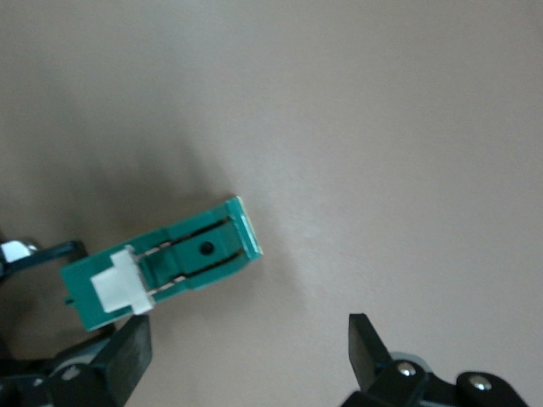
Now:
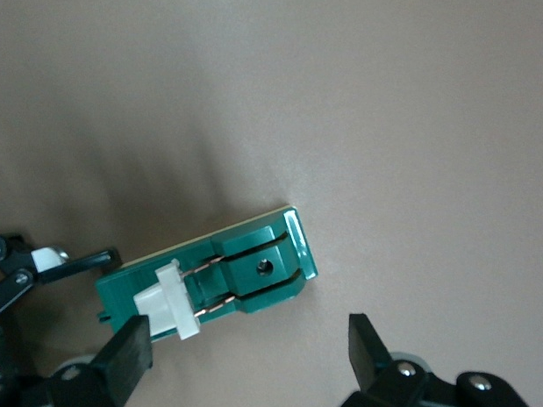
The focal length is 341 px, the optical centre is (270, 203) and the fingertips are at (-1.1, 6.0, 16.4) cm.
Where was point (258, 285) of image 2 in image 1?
[201, 264]
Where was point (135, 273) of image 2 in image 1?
[96, 259]
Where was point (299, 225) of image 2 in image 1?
[243, 212]
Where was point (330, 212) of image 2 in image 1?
[274, 201]
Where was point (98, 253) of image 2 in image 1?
[63, 245]
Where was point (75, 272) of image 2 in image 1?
[42, 261]
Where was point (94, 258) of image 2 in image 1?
[59, 248]
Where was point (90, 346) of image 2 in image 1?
[61, 329]
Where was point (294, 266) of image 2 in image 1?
[234, 246]
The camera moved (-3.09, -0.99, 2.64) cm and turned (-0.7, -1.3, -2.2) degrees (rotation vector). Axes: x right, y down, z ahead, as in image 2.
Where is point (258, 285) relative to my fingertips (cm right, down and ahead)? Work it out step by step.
In image 1: (201, 264)
Lens distortion: small
With the camera's turn undone = (201, 264) rotated by (0.7, 1.3, 2.2) degrees = (207, 257)
Shift in x = 207 - 258 = -51 px
Pixels from centre = 207 - 270 = -63 px
Depth = (focal length * move right - pixels from centre * move ahead) / shift = (341 * (-3.09) - (-63) * 2.64) / (-51) = (-1053.69 - (-166.32)) / (-51) = -887.37 / (-51) = 17.4 cm
Right of the camera = (x - centre x) * depth / focal length = (258 - 270) * 17.4 / 341 = -0.6 cm
Down from the camera = (y - centre y) * depth / focal length = (285 - 203) * 17.4 / 341 = 4.2 cm
From the fingertips = (right, down, depth) - fingertips = (-0.6, 4.2, 17.4) - (-1.1, 6.0, 16.4) = (0.5, -1.8, 1.0) cm
Between the fingers? maybe
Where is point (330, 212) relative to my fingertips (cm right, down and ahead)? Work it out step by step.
In image 1: (274, 201)
Lens distortion: small
With the camera's turn undone = (274, 201) rotated by (0.7, 1.3, 2.2) degrees = (282, 197)
Shift in x = 282 - 330 = -48 px
Pixels from centre = 282 - 270 = 12 px
Depth = (focal length * move right - pixels from centre * move ahead) / shift = (341 * (-3.09) - 12 * 2.64) / (-48) = (-1053.69 - 31.68) / (-48) = -1085.37 / (-48) = 22.6 cm
Right of the camera = (x - centre x) * depth / focal length = (330 - 270) * 22.6 / 341 = 4.0 cm
Down from the camera = (y - centre y) * depth / focal length = (212 - 203) * 22.6 / 341 = 0.6 cm
From the fingertips = (right, down, depth) - fingertips = (4.0, 0.6, 22.6) - (-1.1, 6.0, 16.4) = (5.1, -5.4, 6.2) cm
Between the fingers? no
